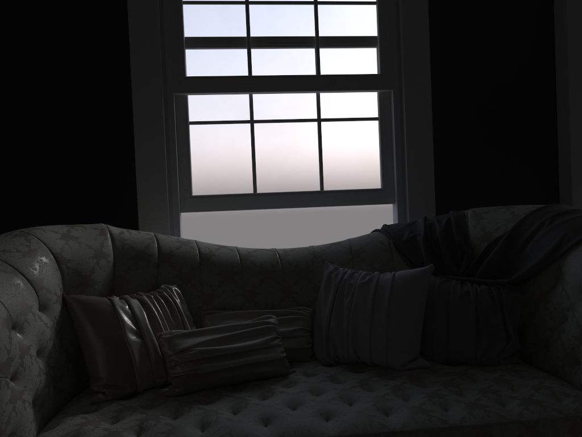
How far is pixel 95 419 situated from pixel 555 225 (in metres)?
2.02

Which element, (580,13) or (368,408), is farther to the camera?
(580,13)

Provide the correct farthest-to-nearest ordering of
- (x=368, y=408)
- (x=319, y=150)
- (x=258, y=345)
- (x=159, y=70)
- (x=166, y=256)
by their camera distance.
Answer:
(x=319, y=150)
(x=159, y=70)
(x=166, y=256)
(x=258, y=345)
(x=368, y=408)

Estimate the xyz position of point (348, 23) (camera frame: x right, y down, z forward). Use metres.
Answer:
(0.36, -1.29, 3.17)

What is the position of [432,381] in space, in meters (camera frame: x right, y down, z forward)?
(0.56, 0.61, 2.02)

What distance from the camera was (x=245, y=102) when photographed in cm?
317

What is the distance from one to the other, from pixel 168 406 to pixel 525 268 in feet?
5.22

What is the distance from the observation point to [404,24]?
3156mm

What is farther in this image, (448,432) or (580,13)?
(580,13)

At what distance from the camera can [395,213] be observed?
10.7ft

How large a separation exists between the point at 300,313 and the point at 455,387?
787mm

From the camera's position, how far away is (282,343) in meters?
2.20

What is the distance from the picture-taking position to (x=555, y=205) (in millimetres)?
2373

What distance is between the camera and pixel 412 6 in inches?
124

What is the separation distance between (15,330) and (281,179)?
1.83 m

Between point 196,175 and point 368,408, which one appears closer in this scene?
point 368,408

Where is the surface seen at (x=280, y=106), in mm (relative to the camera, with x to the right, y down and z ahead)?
(-67, -775, 3192)

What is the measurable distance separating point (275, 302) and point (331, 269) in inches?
12.9

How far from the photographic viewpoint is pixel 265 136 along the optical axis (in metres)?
3.18

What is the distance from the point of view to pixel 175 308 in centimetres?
227

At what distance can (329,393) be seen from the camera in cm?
192

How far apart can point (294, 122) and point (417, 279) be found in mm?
1409

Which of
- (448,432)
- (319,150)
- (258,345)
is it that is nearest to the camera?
(448,432)
